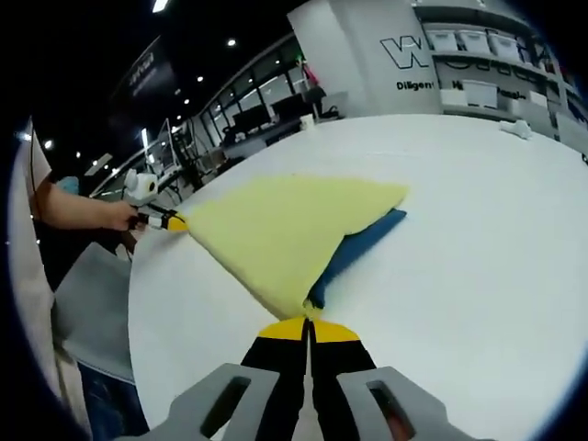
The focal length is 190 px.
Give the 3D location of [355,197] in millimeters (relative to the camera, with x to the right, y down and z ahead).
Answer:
(67, -42, 250)

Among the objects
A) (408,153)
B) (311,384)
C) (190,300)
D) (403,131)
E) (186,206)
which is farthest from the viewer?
(186,206)

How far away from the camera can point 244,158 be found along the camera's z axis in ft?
8.32

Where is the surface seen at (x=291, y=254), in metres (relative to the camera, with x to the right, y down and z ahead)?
(-0.013, 0.025, 0.193)

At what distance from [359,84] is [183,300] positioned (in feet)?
8.72

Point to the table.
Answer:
[478, 230]

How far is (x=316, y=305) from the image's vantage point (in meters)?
0.14

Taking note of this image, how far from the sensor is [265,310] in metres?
0.16

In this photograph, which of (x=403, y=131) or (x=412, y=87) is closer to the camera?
(x=403, y=131)

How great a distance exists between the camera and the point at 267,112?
8.966ft

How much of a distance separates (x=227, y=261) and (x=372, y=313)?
0.18 meters

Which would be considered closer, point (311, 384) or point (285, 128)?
point (311, 384)

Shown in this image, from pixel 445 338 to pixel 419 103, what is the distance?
2.65 meters

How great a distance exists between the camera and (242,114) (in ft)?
8.11

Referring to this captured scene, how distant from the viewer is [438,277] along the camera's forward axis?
0.12 m

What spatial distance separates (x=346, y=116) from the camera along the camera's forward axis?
199.5cm

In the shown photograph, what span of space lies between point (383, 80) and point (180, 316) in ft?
9.26

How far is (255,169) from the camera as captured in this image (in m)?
0.59
